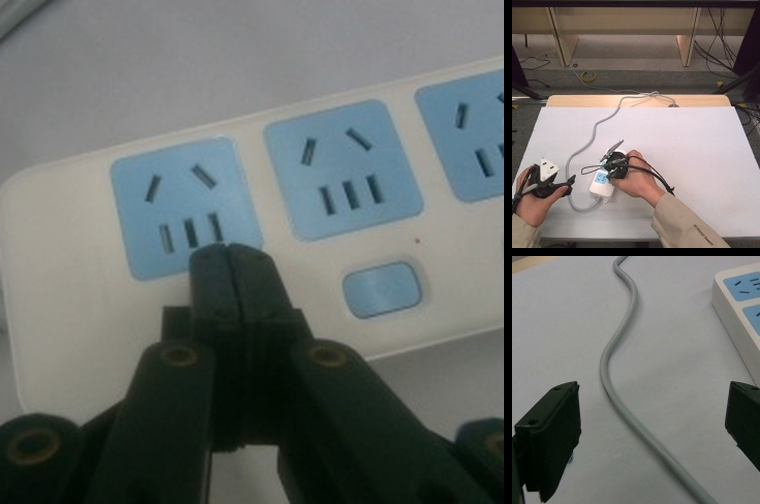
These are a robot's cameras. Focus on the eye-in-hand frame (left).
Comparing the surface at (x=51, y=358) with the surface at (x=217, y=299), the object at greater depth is the surface at (x=51, y=358).
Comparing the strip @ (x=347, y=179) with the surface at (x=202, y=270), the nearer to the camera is the surface at (x=202, y=270).
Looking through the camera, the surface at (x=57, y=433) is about 0.06m away.
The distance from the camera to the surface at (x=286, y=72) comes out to 0.17m.
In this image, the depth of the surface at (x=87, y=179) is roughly 0.12m.
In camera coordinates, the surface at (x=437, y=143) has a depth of 0.13m.
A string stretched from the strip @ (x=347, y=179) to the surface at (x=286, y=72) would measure 0.06m.
